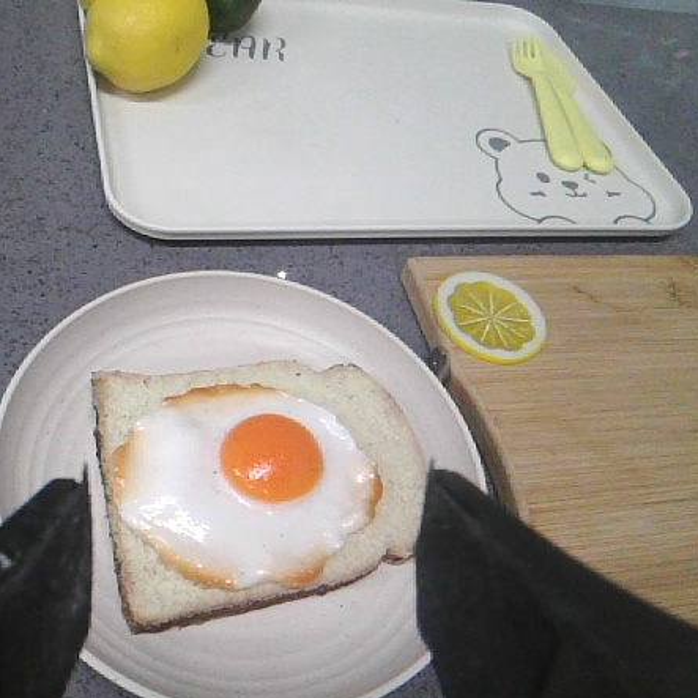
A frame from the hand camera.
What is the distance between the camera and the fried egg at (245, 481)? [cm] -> Maybe 30.0 cm.
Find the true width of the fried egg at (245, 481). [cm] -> Roughly 8.9 cm.
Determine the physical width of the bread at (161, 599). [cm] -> Around 13.3 cm across.
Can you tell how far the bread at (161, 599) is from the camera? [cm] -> 27.5 cm, roughly.
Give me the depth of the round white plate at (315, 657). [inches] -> Around 11.2 in.
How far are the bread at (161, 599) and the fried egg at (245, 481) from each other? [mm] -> Around 54 mm, point to point.
